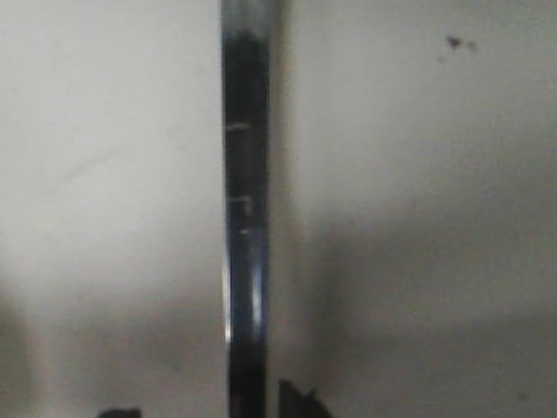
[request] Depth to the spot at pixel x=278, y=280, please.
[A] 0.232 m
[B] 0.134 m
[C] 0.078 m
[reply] B
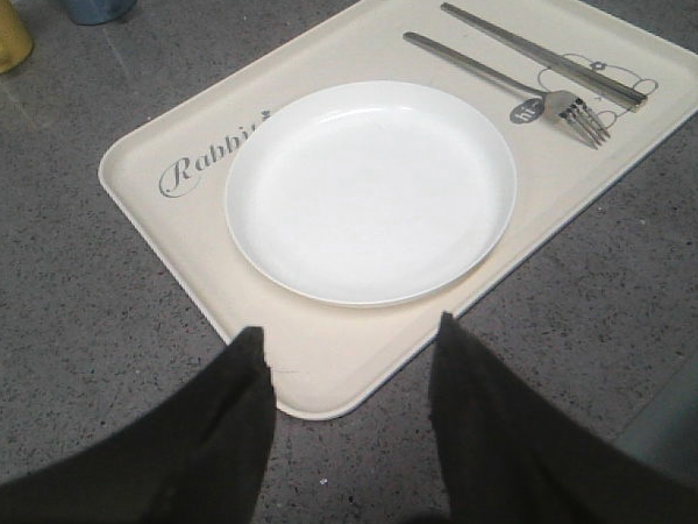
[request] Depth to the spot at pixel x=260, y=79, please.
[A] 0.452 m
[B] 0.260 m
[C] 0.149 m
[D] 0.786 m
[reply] A
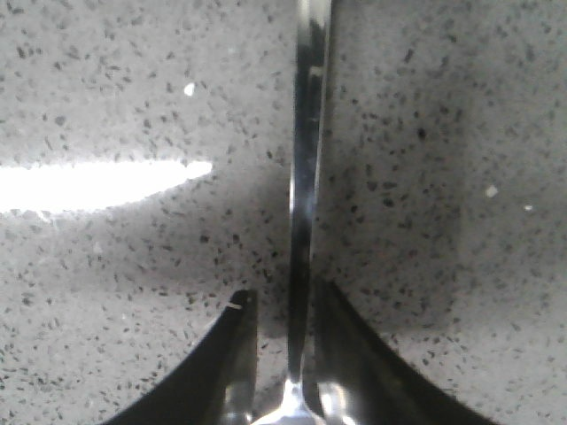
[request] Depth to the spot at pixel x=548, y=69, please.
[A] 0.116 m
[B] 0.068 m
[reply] A
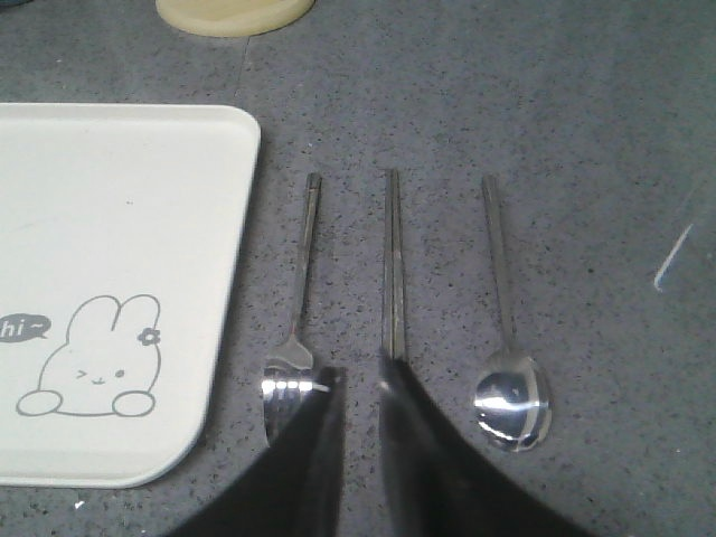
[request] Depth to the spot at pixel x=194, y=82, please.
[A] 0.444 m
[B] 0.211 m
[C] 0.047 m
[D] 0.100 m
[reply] A
